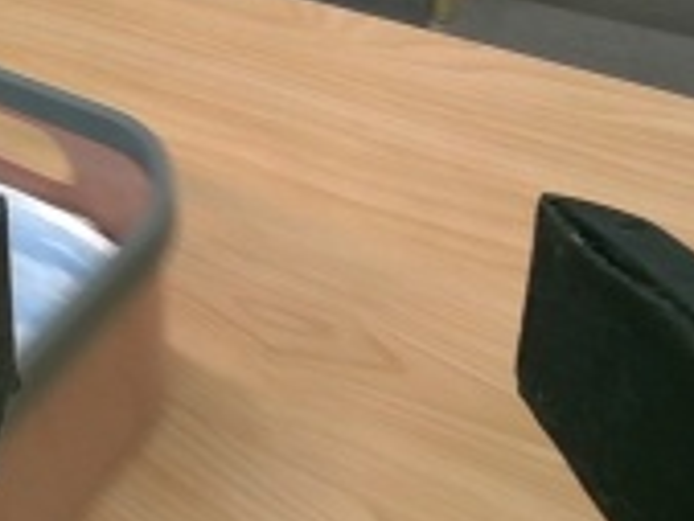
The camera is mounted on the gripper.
**Question:** distance from camera to the point at (x=581, y=416)?
A. 9.5 centimetres
B. 43.6 centimetres
C. 20.3 centimetres
D. 93.7 centimetres
**Answer:** A.

**Question:** I need to know which of the point at (x=494, y=506) and the point at (x=585, y=133) is farther from the camera.
A. the point at (x=494, y=506)
B. the point at (x=585, y=133)
**Answer:** B.

**Question:** In the actual world, the point at (x=585, y=133) is how far from the point at (x=367, y=322)?
A. 28.8 centimetres
B. 13.7 centimetres
C. 3.1 centimetres
D. 6.5 centimetres
**Answer:** B.

**Question:** what is distance between the point at (x=498, y=215) and the point at (x=515, y=79)
A. 4.6 centimetres
B. 8.8 centimetres
**Answer:** B.

**Question:** What's the camera depth reading for the point at (x=400, y=207)?
A. 34.4 centimetres
B. 10.1 centimetres
C. 22.9 centimetres
D. 15.2 centimetres
**Answer:** A.

**Question:** Estimate how far from the lens the point at (x=515, y=79) is.
A. 22.1 centimetres
B. 40.4 centimetres
**Answer:** B.

**Question:** How much distance separates the camera from the point at (x=367, y=322)?
A. 46.0 centimetres
B. 20.2 centimetres
C. 30.5 centimetres
D. 13.3 centimetres
**Answer:** C.

**Question:** How far is it from the point at (x=581, y=416) over to the point at (x=400, y=207)?
A. 17.4 centimetres
B. 25.2 centimetres
**Answer:** B.

